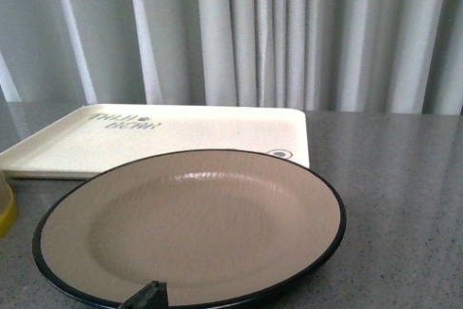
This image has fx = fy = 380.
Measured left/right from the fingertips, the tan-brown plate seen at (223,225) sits 0.058 metres left.
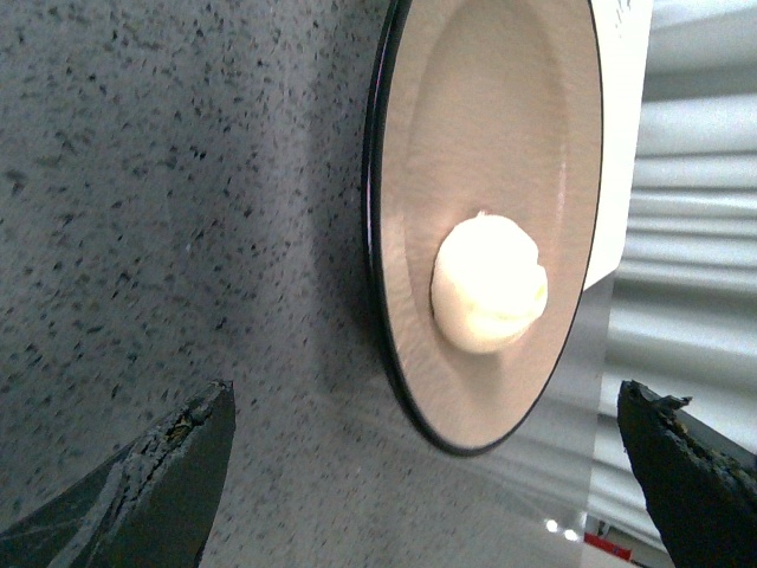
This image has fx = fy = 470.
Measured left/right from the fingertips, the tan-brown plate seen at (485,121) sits 0.040 metres right.
